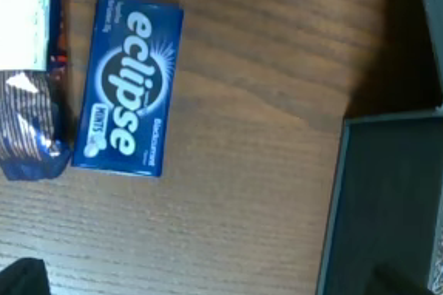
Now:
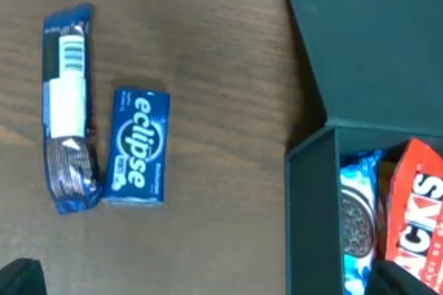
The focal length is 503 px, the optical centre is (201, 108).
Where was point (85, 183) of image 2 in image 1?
[43, 144]
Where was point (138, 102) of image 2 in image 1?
[132, 20]
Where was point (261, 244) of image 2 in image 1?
[295, 235]
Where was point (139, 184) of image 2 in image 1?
[126, 150]
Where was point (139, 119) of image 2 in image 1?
[133, 47]
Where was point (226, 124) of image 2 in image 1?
[263, 57]
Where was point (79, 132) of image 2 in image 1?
[37, 62]
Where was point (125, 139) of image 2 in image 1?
[109, 78]
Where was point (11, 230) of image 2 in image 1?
out of view
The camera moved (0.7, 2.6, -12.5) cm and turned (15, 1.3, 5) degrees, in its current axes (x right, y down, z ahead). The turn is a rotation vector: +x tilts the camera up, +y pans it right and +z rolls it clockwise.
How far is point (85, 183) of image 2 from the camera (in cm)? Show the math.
Same point in image 1: (43, 144)
Lens distortion: small
Without the rotation = (43, 144) rotated by (-15, -1.3, -5) degrees = (30, 298)
Disparity in y = 298 - 183 = 115 px
Pixels from centre = 298 - 108 = 190 px
Depth = (focal length * move down - pixels from centre * move ahead) / disparity = (503 * 2.6 - 190 * (-12.5)) / 115 = (1307.8 - (-2375)) / 115 = 3682.8 / 115 = 32.0 cm
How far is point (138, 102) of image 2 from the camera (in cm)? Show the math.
Same point in image 1: (132, 20)
Lens distortion: small
Without the rotation = (132, 20) rotated by (-15, -1.3, -5) degrees = (119, 159)
Disparity in y = 159 - 102 = 57 px
Pixels from centre = 159 - 108 = 51 px
Depth = (focal length * move down - pixels from centre * move ahead) / disparity = (503 * 2.6 - 51 * (-12.5)) / 57 = (1307.8 - (-637.5)) / 57 = 1945.3 / 57 = 34.1 cm
